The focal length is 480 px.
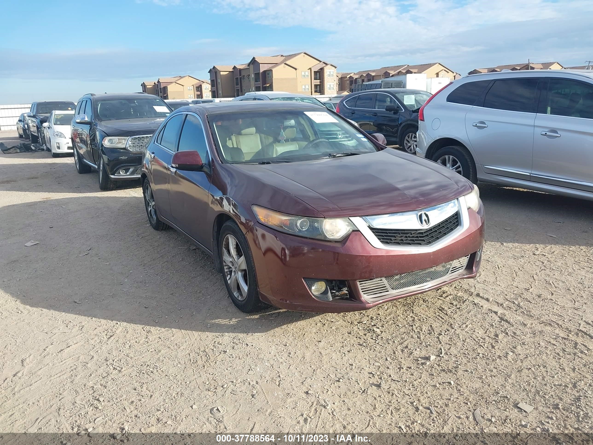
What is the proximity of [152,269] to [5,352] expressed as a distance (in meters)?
1.69

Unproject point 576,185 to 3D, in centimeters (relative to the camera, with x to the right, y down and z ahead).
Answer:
(331, -44, 571)

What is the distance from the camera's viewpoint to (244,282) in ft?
12.4

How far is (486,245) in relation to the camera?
517 cm

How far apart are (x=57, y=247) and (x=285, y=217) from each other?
394 cm

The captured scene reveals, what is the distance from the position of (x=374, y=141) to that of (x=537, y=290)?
2049 mm

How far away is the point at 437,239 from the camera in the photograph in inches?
132

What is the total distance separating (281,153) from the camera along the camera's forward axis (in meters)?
4.36

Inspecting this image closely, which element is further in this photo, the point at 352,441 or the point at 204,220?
the point at 204,220

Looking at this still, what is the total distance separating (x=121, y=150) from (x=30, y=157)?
9.86 meters

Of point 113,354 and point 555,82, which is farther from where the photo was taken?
point 555,82

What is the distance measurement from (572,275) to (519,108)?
2.88 metres

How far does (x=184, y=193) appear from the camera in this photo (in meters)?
4.74

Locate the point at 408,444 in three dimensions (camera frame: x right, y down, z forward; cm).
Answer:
(56, 111, 241)

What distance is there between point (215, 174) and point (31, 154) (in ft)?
54.5

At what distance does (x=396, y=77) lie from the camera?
3516 cm

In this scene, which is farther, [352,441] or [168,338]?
[168,338]

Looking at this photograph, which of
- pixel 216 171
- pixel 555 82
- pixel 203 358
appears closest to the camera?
pixel 203 358

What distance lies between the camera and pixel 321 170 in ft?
12.8

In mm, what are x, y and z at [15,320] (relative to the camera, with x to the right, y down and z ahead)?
(-2343, 814, 4027)

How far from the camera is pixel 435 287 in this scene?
3439 millimetres

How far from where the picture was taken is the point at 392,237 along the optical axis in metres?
3.21

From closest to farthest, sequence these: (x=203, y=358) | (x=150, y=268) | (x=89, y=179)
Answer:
(x=203, y=358) → (x=150, y=268) → (x=89, y=179)
